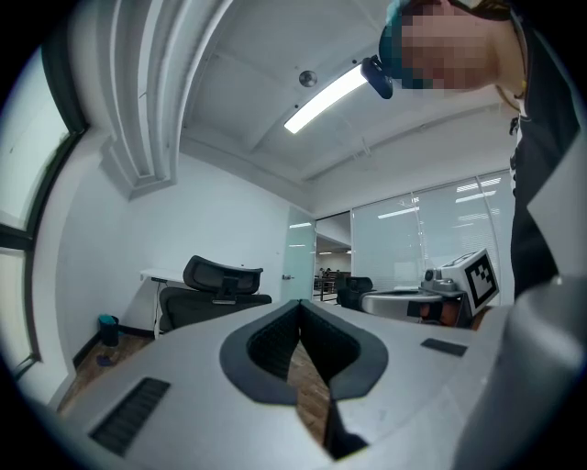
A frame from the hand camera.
Which would the camera see as farther away: point <397, 309> or point <176, 213>?
Answer: Point <176, 213>.
Between point <408, 254> and point <264, 236>, which is at greater depth?
Answer: Point <264, 236>.
Is point <304, 247> at a shallower depth than point <358, 274>? Write 1 for yes and 0 for no.
Answer: 0
